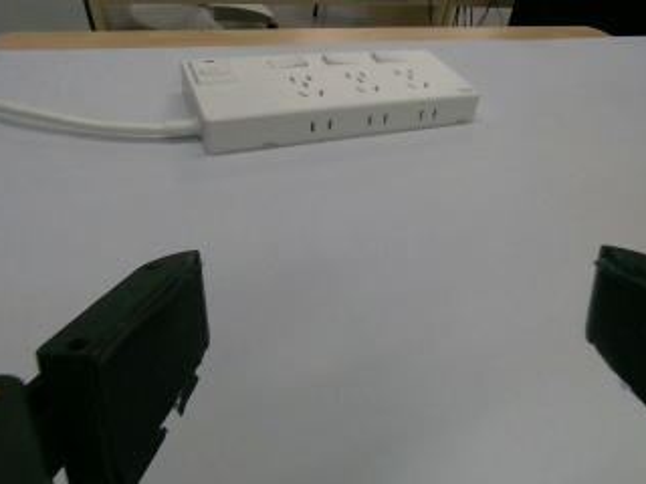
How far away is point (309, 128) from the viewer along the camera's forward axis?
0.298 meters

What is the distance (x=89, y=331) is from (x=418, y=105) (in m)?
0.299

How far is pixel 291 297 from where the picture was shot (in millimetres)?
210

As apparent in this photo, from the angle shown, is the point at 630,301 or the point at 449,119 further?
the point at 449,119

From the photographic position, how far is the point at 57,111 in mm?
302

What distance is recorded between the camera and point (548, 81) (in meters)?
0.436

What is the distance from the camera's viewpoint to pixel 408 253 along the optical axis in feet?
0.786

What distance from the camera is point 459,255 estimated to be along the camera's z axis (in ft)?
0.793

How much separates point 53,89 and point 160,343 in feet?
1.052

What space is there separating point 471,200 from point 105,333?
0.829ft

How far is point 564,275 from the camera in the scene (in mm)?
239

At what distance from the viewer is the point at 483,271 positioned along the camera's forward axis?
0.771 feet

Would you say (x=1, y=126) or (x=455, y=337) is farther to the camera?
(x=1, y=126)

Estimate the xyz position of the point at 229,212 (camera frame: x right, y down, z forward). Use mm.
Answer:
(-52, -16, 249)

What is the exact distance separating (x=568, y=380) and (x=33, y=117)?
13.16 inches

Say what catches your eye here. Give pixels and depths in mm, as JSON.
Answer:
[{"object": "power strip", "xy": [328, 97], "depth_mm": 304}]

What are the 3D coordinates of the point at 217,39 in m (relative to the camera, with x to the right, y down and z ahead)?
(-0.112, -0.216, 0.472)

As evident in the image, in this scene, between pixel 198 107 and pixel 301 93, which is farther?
pixel 301 93
